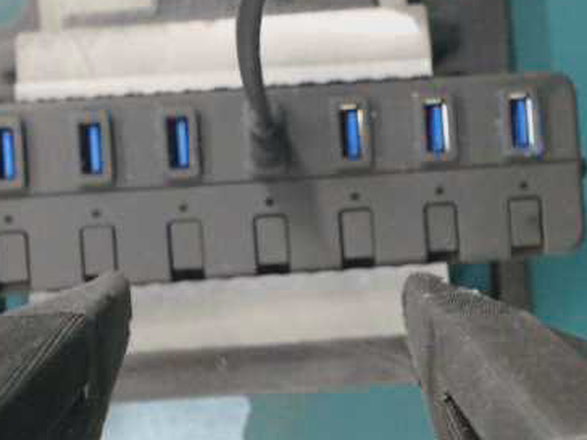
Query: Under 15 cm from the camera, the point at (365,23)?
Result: No
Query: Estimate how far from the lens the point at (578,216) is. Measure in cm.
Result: 25.5
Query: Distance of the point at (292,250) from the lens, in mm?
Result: 252
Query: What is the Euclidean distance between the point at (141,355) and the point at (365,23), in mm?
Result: 97
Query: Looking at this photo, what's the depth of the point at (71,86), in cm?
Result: 25.4
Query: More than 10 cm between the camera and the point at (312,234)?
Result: Yes
